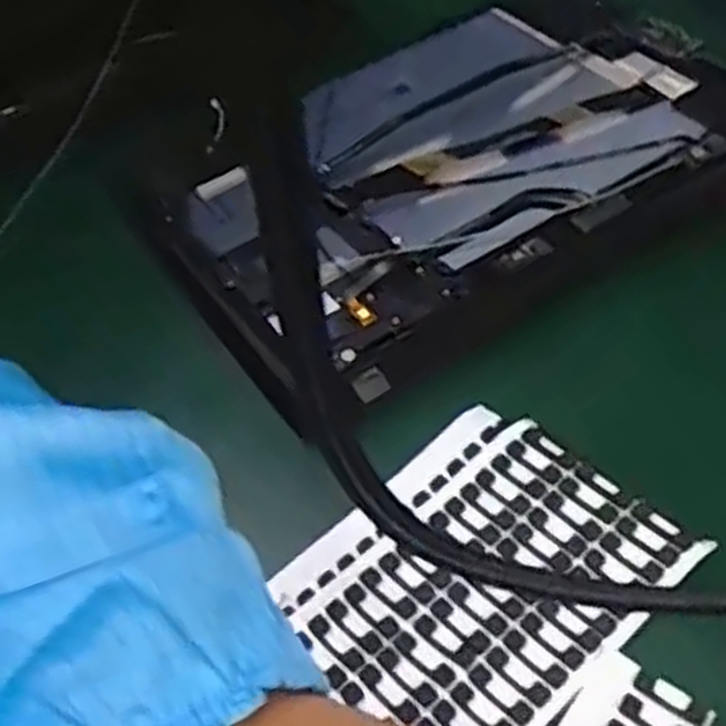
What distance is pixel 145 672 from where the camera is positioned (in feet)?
0.72

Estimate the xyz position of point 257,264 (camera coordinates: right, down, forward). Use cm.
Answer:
(-3.8, -3.6, 35.6)

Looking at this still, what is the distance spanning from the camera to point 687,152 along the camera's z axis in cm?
38.1

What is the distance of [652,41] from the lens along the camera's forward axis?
0.43m

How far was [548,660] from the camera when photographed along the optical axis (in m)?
0.27

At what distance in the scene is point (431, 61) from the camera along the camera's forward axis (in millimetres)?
447

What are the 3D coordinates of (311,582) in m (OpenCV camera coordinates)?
(-0.015, 0.065, 0.292)

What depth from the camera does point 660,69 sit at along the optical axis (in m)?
0.42

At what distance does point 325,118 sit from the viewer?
41.5 cm

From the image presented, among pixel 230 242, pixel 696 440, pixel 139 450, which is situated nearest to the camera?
pixel 139 450

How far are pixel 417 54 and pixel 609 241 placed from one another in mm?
144

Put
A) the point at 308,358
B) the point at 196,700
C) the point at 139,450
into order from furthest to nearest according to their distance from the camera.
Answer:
the point at 308,358 > the point at 139,450 > the point at 196,700

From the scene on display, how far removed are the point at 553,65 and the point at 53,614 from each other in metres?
0.32

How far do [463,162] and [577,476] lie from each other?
145 millimetres

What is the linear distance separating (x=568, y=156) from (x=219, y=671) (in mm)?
253

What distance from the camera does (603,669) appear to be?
0.873ft

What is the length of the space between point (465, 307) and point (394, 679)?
0.425ft

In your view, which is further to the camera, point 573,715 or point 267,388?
point 267,388

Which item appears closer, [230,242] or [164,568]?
[164,568]

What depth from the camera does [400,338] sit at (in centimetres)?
32.9

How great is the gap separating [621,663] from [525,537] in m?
0.05

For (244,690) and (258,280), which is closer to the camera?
(244,690)

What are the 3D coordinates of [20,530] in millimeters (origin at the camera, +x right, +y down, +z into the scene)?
(-85, 41, 243)
